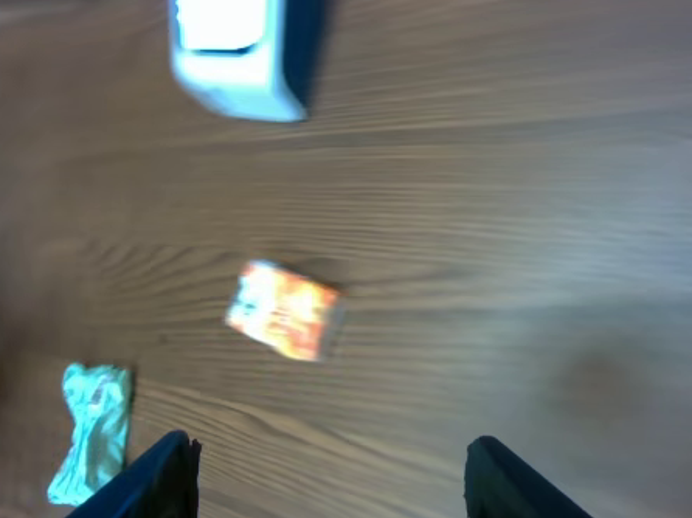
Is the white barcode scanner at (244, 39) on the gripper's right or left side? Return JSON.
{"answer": "left"}
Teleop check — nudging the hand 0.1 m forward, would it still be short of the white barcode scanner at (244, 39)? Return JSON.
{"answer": true}
